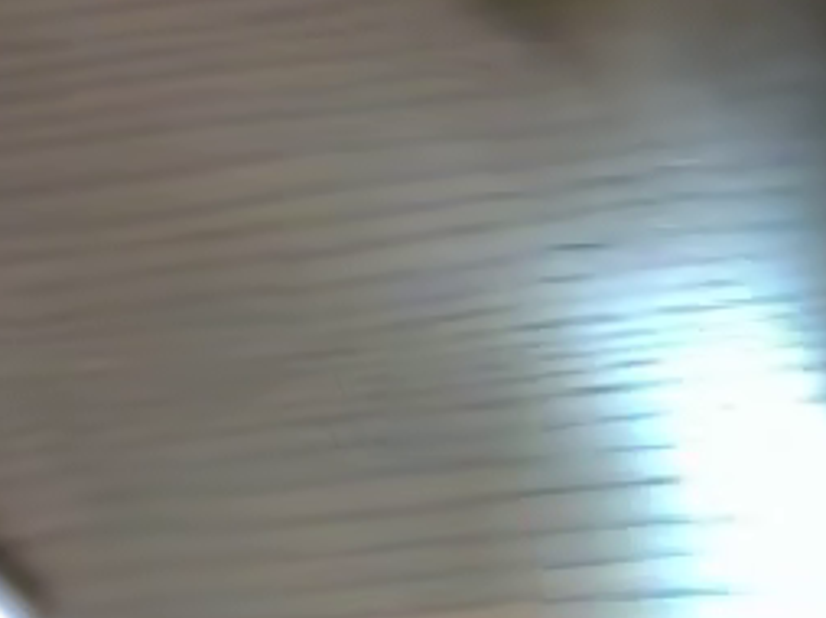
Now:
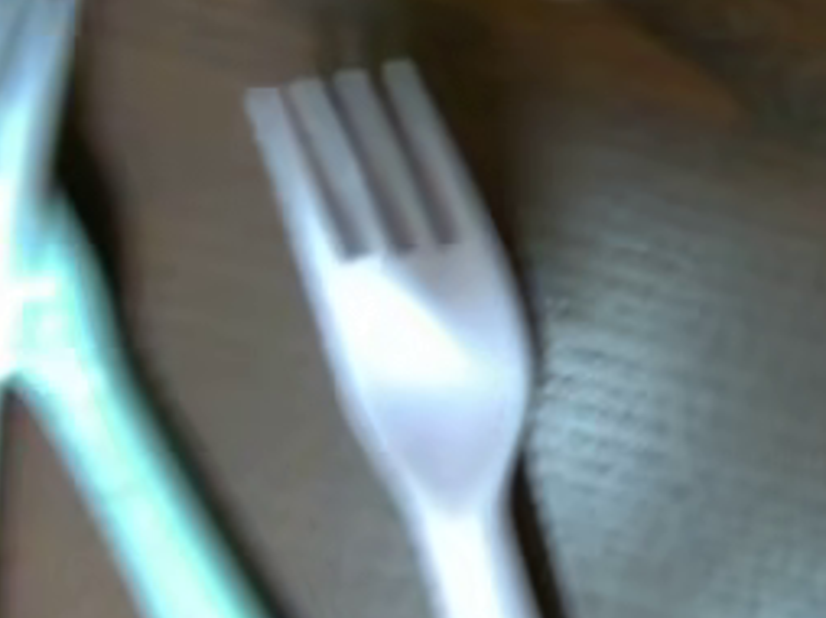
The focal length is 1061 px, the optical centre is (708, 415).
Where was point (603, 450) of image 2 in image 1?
out of view
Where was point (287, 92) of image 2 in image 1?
out of view
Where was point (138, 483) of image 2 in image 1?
out of view
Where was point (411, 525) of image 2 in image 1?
out of view
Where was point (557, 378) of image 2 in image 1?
out of view
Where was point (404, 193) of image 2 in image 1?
out of view
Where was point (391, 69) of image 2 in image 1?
out of view
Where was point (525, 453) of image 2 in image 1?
out of view
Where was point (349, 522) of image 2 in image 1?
out of view
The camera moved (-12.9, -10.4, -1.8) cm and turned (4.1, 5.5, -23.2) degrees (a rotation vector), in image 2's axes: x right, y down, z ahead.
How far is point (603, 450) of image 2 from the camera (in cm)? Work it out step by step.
Same point in image 1: out of view, so can't triangulate
Depth by eye ≈ 14.7 cm
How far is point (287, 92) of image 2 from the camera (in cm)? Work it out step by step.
Same point in image 1: out of view, so can't triangulate
Depth by eye ≈ 13.0 cm
